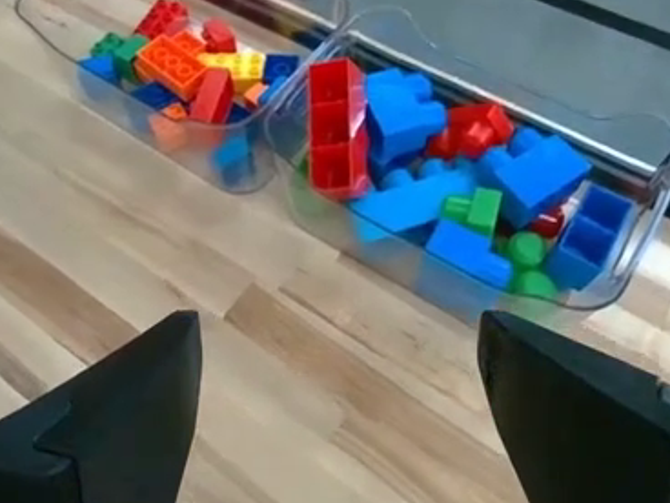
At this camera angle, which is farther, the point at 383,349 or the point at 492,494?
the point at 383,349

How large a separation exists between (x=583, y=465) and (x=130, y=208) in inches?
18.67

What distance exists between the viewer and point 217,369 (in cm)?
43.6

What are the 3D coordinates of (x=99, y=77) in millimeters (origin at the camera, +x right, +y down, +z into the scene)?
(-217, -160, 524)

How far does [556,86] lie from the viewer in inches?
69.09

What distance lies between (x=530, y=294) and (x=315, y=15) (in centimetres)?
36.0

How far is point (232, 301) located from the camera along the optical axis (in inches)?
18.18

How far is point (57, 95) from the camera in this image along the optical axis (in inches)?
22.01

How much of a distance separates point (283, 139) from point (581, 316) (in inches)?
10.00

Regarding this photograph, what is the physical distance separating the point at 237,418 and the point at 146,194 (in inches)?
8.34

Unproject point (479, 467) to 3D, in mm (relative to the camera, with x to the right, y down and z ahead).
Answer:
(96, 145, 410)

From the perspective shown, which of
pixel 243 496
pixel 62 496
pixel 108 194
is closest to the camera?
pixel 62 496

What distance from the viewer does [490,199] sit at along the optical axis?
1.399ft

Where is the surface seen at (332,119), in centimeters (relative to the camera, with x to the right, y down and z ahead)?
(-0.3, -9.5, 42.6)

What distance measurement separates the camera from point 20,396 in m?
0.422

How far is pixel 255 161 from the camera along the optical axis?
52.1 cm

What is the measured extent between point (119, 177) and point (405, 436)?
12.72 inches

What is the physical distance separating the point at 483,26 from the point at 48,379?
1793 millimetres

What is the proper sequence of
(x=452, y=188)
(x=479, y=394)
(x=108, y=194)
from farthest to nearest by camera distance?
1. (x=108, y=194)
2. (x=452, y=188)
3. (x=479, y=394)

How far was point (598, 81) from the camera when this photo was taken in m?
1.765

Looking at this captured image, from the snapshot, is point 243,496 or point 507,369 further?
point 243,496

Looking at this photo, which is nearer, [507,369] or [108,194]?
[507,369]

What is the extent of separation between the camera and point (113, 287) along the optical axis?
46.5 centimetres
